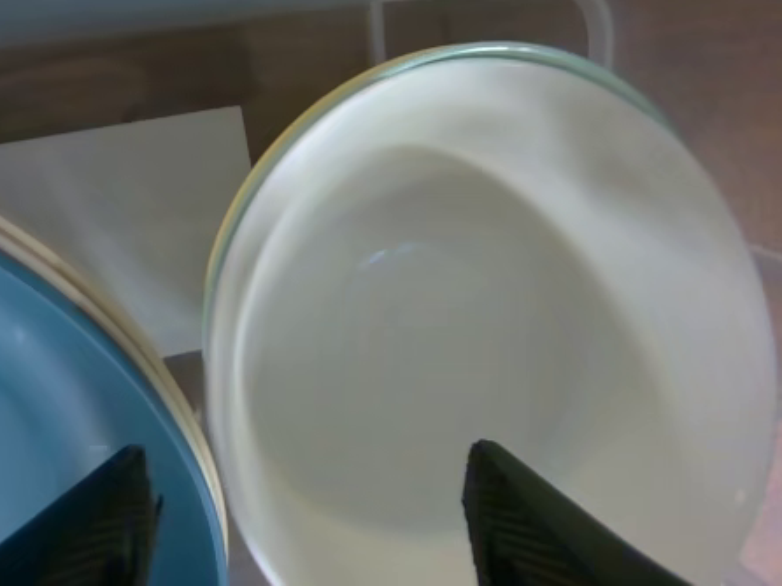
Right now, the white bowl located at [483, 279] is 9.8 centimeters from the gripper tips.
